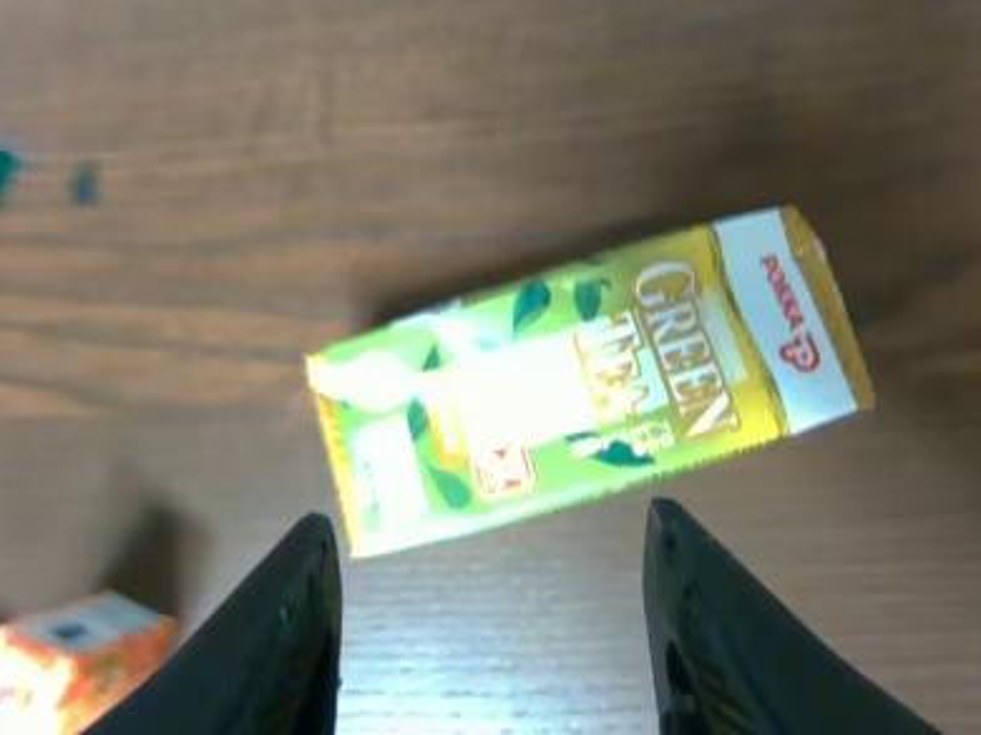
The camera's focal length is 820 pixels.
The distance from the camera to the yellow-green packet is 19.5cm.
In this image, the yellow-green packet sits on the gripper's right.
